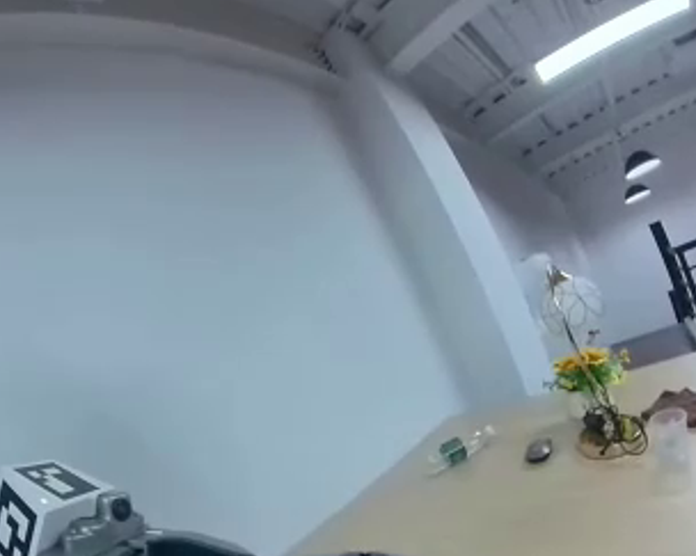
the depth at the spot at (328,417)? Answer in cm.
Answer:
Its depth is about 101.4 cm.
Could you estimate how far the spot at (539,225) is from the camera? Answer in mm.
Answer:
4053 mm.
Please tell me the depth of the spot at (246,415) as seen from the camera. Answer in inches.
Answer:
I'd estimate 34.0 in.
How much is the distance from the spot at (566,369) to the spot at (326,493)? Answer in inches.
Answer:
Around 29.9 in.
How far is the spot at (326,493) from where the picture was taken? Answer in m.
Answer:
Approximately 0.864 m.
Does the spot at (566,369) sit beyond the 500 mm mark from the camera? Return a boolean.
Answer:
true
